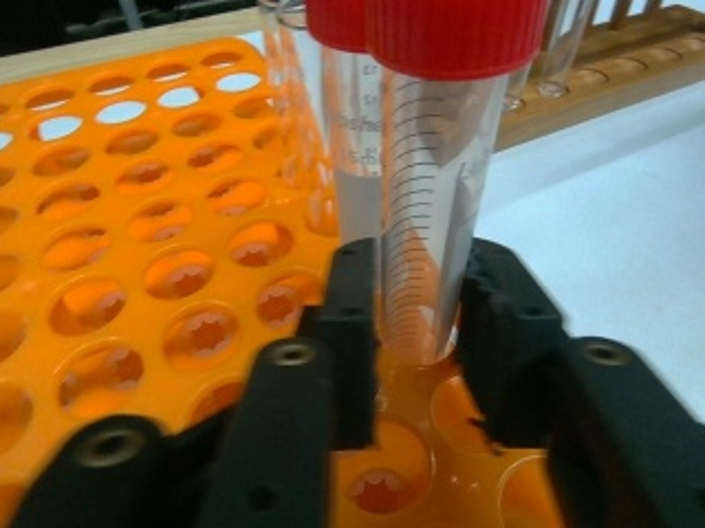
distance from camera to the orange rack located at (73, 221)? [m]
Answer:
About 0.141 m
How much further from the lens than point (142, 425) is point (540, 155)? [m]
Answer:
About 0.173 m
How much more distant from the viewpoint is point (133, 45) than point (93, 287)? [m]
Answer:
About 0.249 m
